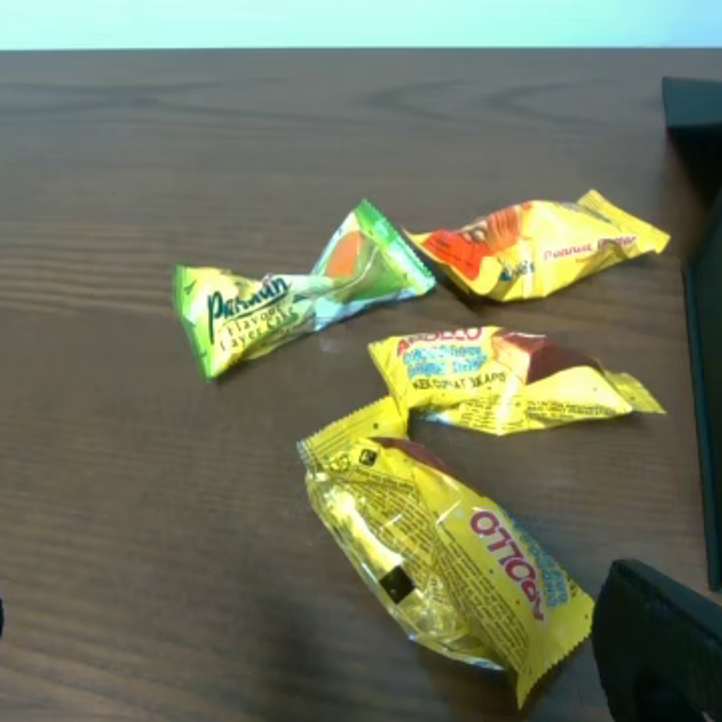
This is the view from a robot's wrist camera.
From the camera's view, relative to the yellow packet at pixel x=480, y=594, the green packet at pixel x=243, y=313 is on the left.
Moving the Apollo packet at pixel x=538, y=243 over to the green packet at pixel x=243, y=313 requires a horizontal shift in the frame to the left.
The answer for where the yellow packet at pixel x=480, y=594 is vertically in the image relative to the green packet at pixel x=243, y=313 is down.
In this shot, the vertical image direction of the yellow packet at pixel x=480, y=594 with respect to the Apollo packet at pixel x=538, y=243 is down.
